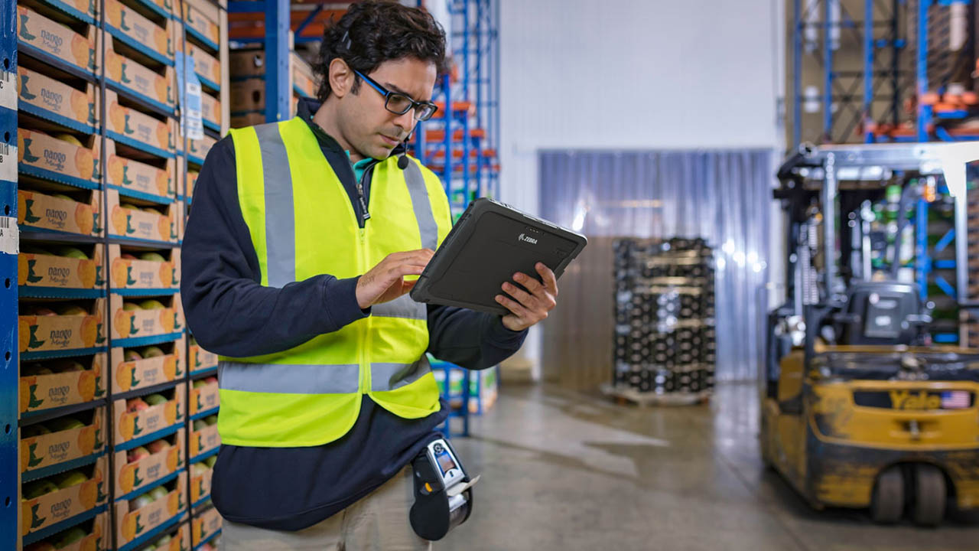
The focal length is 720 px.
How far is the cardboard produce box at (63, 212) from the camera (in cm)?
233.0
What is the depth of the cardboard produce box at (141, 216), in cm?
279.9
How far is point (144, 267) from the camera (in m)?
2.814
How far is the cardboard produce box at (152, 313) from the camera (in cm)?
283.4
